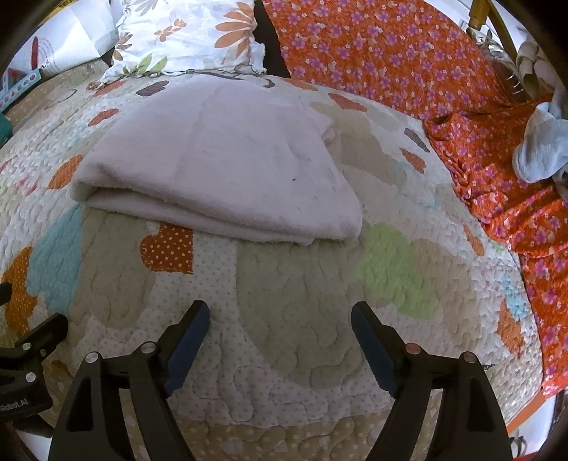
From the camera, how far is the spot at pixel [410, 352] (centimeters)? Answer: 6.5 cm, roughly.
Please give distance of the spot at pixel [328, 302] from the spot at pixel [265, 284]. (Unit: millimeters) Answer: roughly 43 mm
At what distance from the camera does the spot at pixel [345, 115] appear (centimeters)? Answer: I'd estimate 32.6 cm.
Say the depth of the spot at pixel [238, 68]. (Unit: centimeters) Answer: Somewhere near 36.1 cm.
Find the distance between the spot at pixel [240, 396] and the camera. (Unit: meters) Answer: Somewhere near 0.094 m.
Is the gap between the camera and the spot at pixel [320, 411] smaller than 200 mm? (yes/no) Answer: yes
